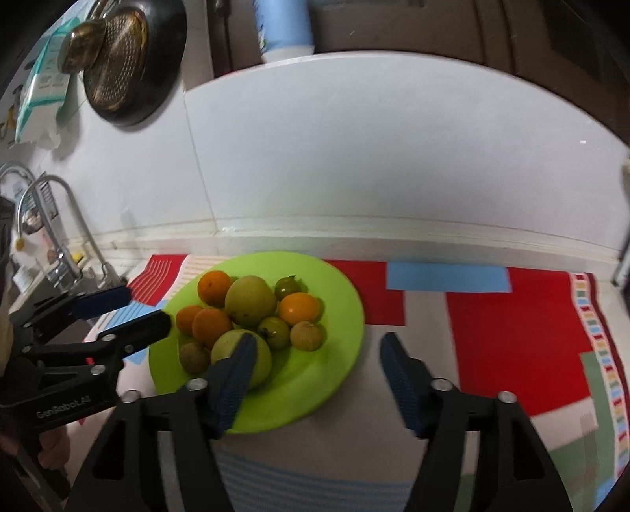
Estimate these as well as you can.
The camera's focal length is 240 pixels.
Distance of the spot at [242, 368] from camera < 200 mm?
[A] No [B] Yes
[B]
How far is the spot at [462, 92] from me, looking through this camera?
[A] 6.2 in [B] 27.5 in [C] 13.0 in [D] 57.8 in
[A]
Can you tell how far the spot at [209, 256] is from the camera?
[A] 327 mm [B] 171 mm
[A]
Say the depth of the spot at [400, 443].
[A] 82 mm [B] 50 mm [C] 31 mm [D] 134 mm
[D]
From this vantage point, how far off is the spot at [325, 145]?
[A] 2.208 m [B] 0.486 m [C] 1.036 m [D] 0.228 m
[D]
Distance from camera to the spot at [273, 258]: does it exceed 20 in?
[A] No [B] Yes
[A]
